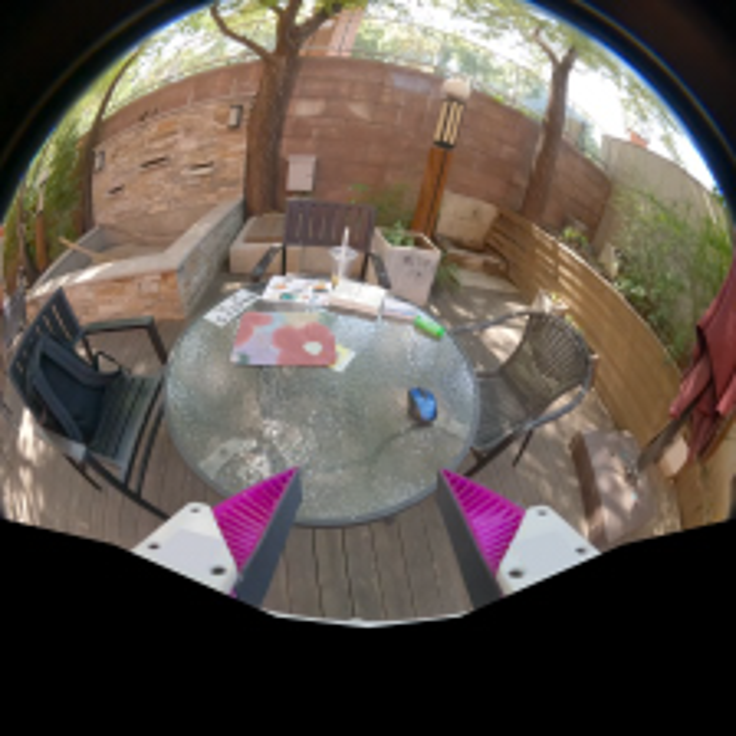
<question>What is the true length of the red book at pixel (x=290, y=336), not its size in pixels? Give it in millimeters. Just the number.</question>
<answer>244</answer>
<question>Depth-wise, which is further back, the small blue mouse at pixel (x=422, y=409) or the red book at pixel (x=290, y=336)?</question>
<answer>red book</answer>
